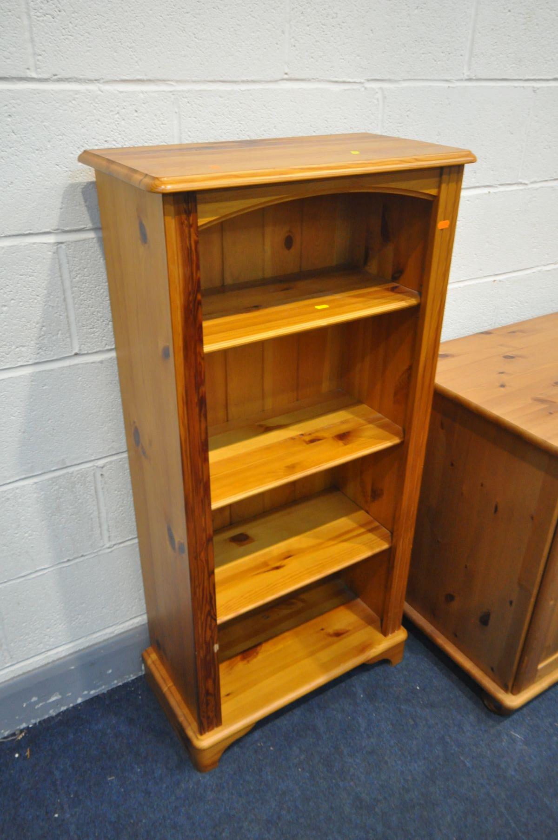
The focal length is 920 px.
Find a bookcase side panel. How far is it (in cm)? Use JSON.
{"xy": [151, 416], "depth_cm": 182.3}
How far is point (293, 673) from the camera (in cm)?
220.9
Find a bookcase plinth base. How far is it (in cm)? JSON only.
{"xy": [229, 733], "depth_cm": 207.9}
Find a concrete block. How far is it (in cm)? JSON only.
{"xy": [275, 113], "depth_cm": 193.1}
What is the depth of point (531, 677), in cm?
223.6
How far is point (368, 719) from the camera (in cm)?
224.6
